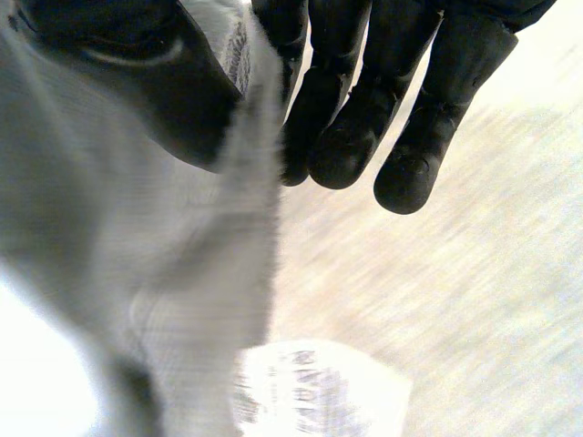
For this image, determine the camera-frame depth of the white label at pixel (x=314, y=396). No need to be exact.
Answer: 0.55 meters
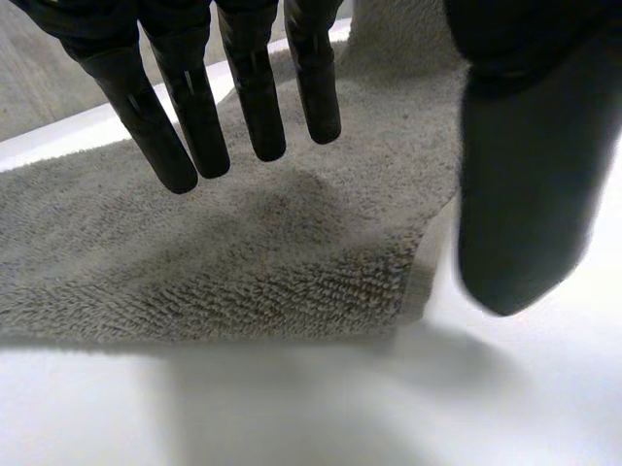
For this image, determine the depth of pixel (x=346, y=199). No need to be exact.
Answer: 0.18 meters
